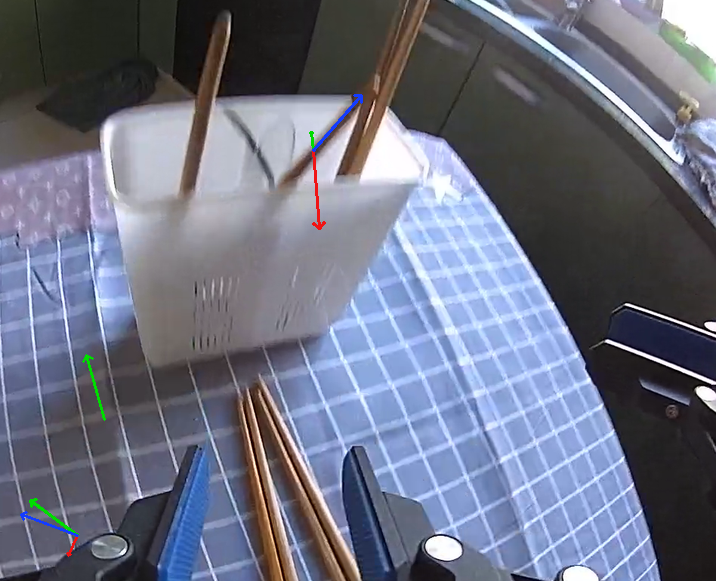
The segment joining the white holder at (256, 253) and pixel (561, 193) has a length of 29.3 inches.
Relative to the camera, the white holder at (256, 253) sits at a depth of 8.4 inches.
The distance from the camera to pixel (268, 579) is 9.0 inches.
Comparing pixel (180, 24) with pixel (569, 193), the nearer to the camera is pixel (569, 193).
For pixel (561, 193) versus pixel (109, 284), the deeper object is pixel (561, 193).
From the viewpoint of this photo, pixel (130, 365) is 10.8 inches away.
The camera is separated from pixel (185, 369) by 11.2 inches.
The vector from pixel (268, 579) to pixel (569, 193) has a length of 31.2 inches.
